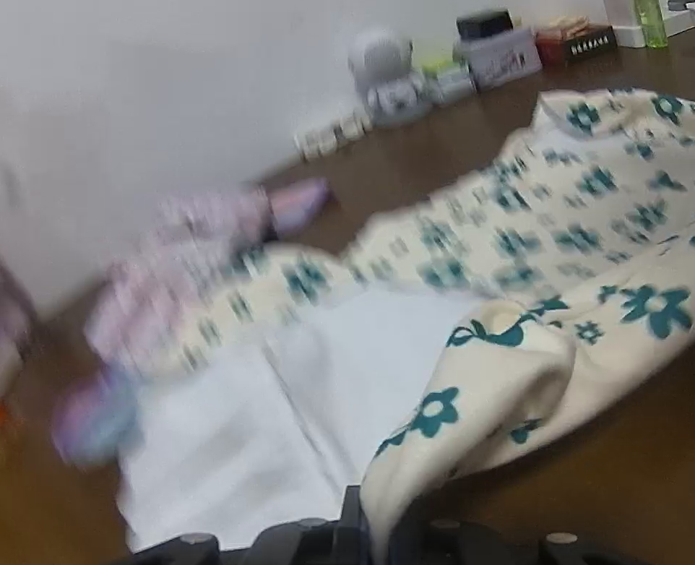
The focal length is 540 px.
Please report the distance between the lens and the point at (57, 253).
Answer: about 753 mm
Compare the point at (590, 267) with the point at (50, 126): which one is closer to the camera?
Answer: the point at (590, 267)
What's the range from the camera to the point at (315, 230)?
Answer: about 512 mm
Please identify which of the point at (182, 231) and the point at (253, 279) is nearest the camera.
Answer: the point at (253, 279)
